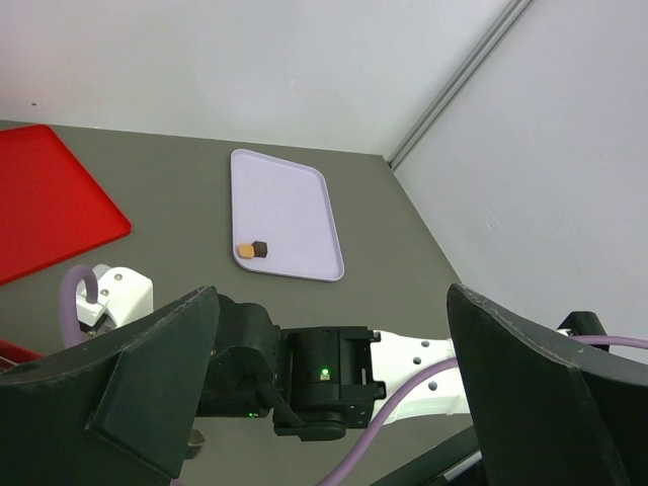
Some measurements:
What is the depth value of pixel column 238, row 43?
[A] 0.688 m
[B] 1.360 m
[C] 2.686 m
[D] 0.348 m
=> A
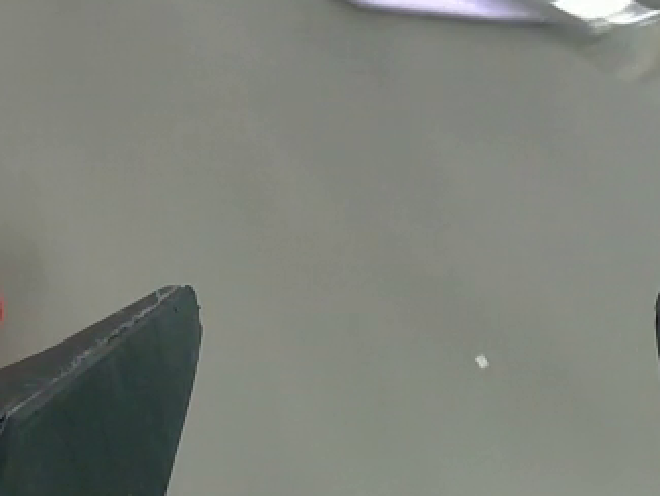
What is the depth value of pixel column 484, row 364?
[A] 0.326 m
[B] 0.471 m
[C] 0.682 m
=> B
